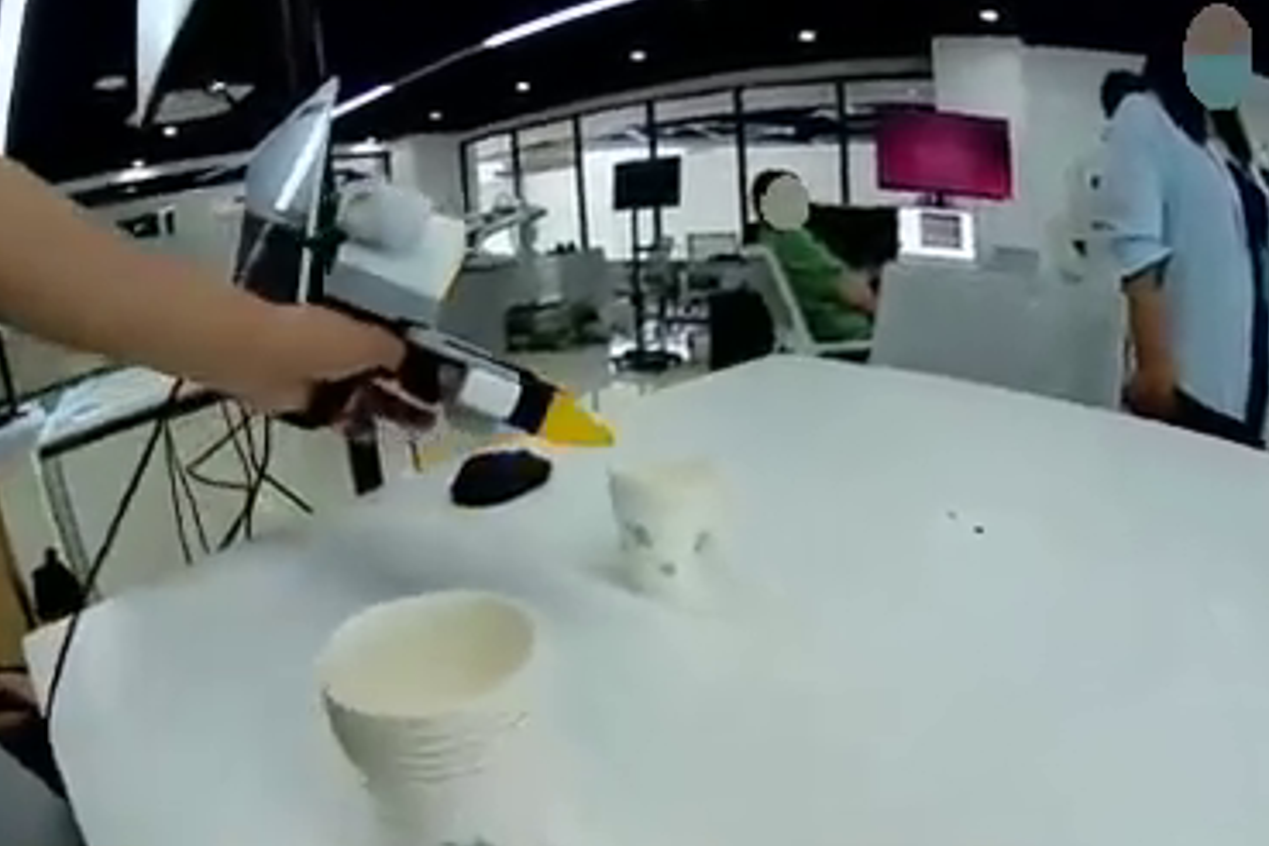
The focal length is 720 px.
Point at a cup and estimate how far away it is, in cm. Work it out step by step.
Pixel: (665, 503)
Opposite edges: (620, 529), (717, 529)
Size in the image = 717 - 620 = 97 px
Physical size ≈ 6.1 cm
Distance from the camera = focal length * physical size / size in the image = 720 * 6.1 / 97 = 45.3 cm
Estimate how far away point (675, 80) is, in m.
4.832
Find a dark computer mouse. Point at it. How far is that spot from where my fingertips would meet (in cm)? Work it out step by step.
Where the fingertips would meet: pixel (612, 814), depth ≈ 12.8 cm
Dark computer mouse: pixel (496, 476), depth ≈ 65.7 cm
Forward = object depth - fingertip depth = 65.7 - 12.8 = 52.9 cm
Right of the fingertips ≈ -6.2 cm
Down from the fingertips ≈ -9.6 cm
Straight-line distance = sqrt(forward^2 + right^2 + down^2) = sqrt(52.9^2 + (-6.2)^2 + (-9.6)^2) = 54.1 cm
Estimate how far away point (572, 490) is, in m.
0.662
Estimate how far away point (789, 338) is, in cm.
211.3
